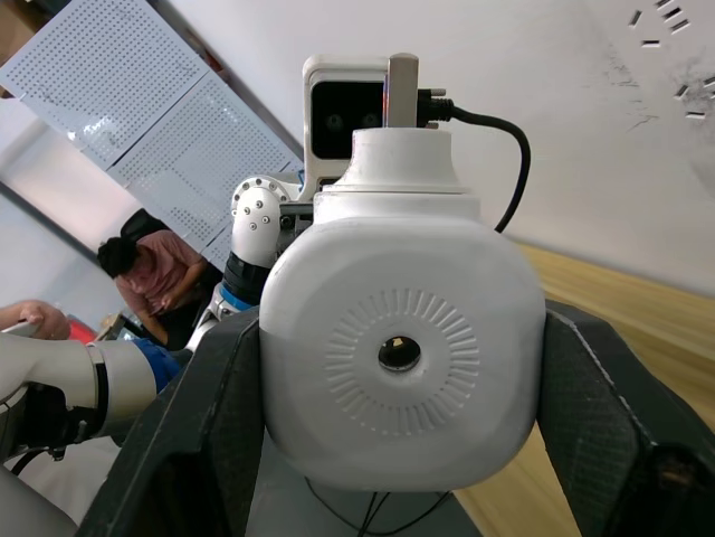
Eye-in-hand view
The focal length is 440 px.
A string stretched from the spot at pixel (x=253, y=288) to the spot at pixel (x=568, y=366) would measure 302 mm.
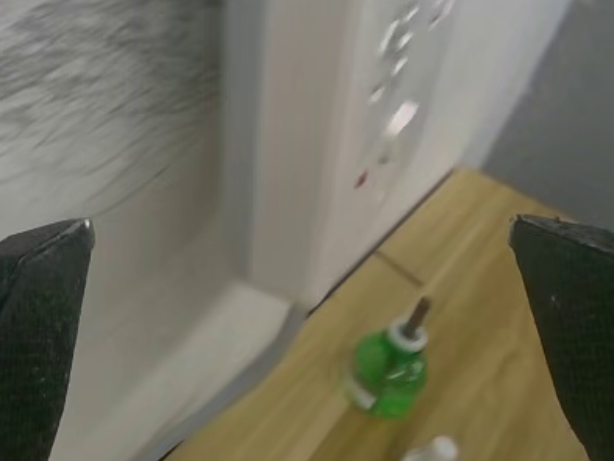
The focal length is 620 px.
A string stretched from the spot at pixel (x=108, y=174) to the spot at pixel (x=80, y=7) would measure 40 mm.
